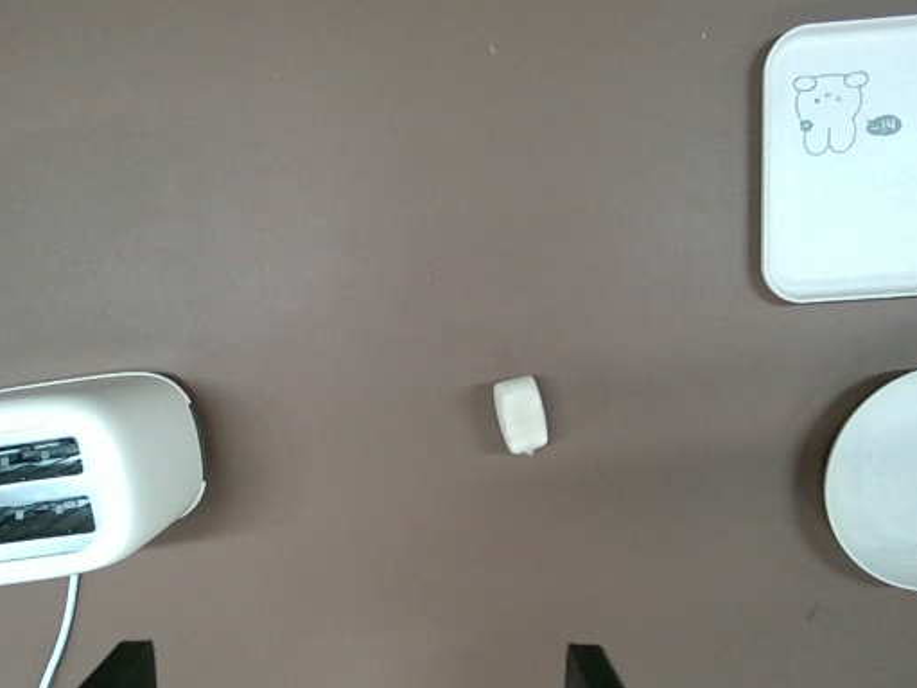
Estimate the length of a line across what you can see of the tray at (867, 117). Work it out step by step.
Actual span ≈ 22.1 cm
Endpoints: (867, 20), (867, 297)
Span in pixels = 297 - 20 = 277 px
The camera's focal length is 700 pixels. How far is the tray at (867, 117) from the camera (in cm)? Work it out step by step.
Distance from the camera = focal length * actual span / span in pixels = 700 * 22.1 / 277 = 55.8 cm
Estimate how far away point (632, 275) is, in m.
0.60
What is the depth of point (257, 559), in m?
0.64
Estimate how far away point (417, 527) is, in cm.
63.5
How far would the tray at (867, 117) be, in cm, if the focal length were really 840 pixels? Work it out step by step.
Distance from the camera = focal length * actual span / span in pixels = 840 * 22.1 / 277 = 67.0 cm
